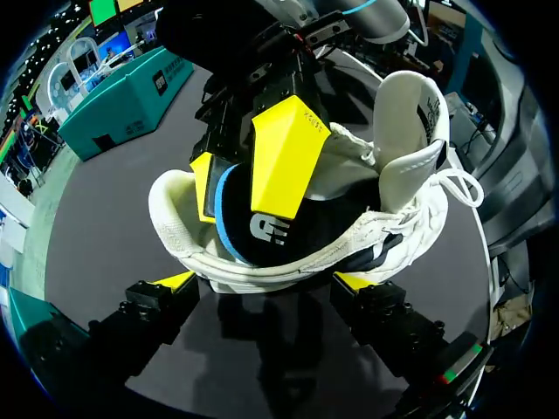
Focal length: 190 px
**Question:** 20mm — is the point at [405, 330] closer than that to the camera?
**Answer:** no

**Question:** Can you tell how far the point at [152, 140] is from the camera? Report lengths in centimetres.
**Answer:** Somewhere near 28.5cm.

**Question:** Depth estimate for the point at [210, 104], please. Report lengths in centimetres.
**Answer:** 12.7cm.

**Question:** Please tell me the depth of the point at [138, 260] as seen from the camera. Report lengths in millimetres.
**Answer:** Estimated at 183mm.

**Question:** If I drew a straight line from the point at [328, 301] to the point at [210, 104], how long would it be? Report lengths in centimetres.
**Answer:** They're about 20.9cm apart.

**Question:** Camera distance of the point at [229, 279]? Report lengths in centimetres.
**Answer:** Approximately 9.9cm.

